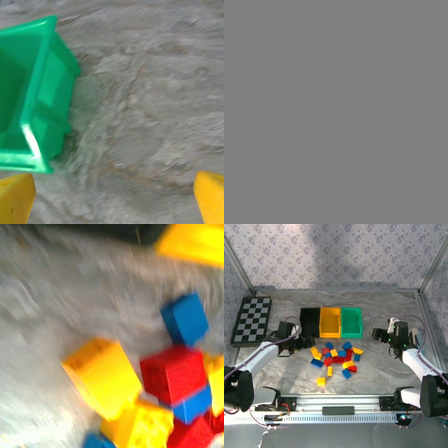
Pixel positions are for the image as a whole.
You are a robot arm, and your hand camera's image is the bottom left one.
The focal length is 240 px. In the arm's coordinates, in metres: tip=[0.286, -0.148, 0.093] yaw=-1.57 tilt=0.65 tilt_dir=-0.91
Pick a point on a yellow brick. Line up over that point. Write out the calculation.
Yellow brick: pixel (103, 377)
Where the gripper would land: (54, 382)
Offset right in the picture ≈ 0.021 m
Offset up in the picture ≈ 0.008 m
Picture right, in the arm's axes = (cos(yaw), sin(yaw)) = (cos(-1.57), sin(-1.57)) = (0.001, -1.000)
Picture up, in the arm's axes = (-sin(yaw), cos(yaw)) = (1.000, 0.001)
Move = offset right × picture right + offset up × picture up = 0.021 × (0.001, -1.000) + 0.008 × (1.000, 0.001) = (0.008, -0.021) m
Target = tip + move = (0.286, -0.148) + (0.008, -0.021) = (0.294, -0.169) m
Length of the move = √(0.008² + (-0.021)²) = 0.022 m
Lined up before the move (within 0.02 m)? 0.022 ≥ 0.02, so no
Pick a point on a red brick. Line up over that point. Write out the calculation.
Red brick: pixel (174, 372)
Where the gripper would land: (54, 382)
Offset right in the picture ≈ 0.078 m
Offset up in the picture ≈ 0.004 m
Picture right, in the arm's axes = (cos(yaw), sin(yaw)) = (cos(-1.57), sin(-1.57)) = (0.001, -1.000)
Picture up, in the arm's axes = (-sin(yaw), cos(yaw)) = (1.000, 0.001)
Move = offset right × picture right + offset up × picture up = 0.078 × (0.001, -1.000) + 0.004 × (1.000, 0.001) = (0.004, -0.078) m
Target = tip + move = (0.286, -0.148) + (0.004, -0.078) = (0.290, -0.226) m
Length of the move = √(0.004² + (-0.078)²) = 0.078 m
Lined up before the move (within 0.02 m)? 0.078 ≥ 0.02, so no
